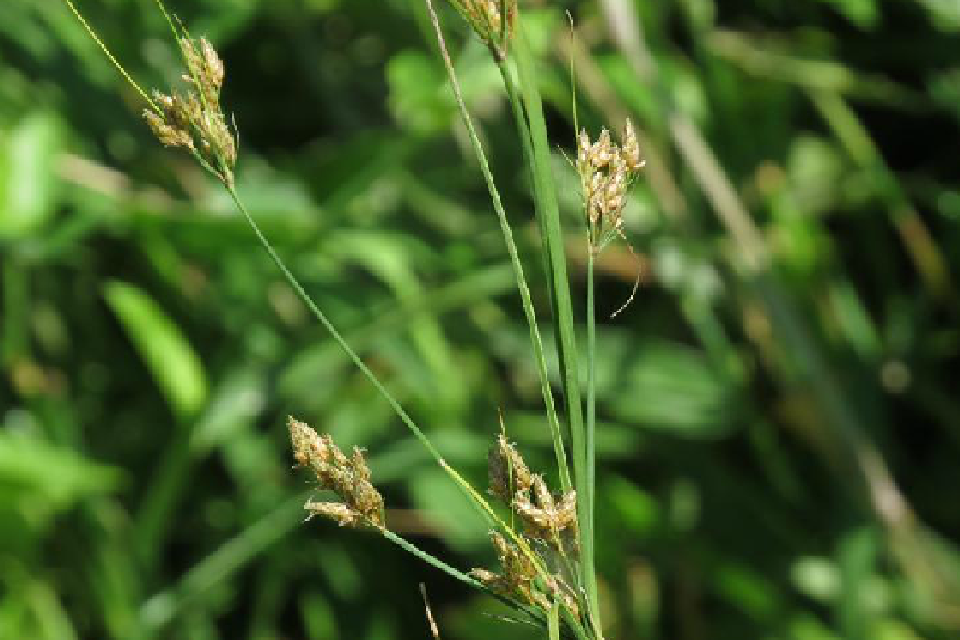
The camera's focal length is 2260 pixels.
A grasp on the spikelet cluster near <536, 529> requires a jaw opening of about 0.008 m.
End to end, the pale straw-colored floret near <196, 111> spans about 0.015 m.
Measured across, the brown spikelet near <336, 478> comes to 0.008 m.
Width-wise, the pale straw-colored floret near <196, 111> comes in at 0.008 m.
